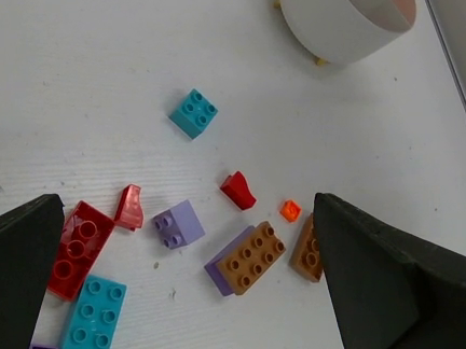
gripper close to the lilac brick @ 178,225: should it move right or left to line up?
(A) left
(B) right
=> (A)
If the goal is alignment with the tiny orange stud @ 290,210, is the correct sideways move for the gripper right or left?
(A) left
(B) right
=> (B)
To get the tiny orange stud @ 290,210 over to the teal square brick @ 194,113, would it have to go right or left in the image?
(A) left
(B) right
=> (A)
